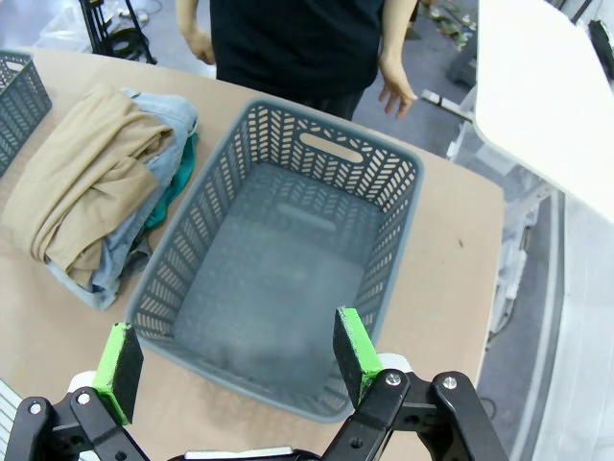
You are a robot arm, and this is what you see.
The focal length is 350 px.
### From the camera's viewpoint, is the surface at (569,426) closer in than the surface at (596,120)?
No.

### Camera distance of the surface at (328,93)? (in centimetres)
68.6 cm.

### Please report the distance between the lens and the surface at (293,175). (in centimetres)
49.3 cm.

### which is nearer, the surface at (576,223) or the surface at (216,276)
The surface at (216,276).

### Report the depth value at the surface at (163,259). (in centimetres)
31.6 cm.

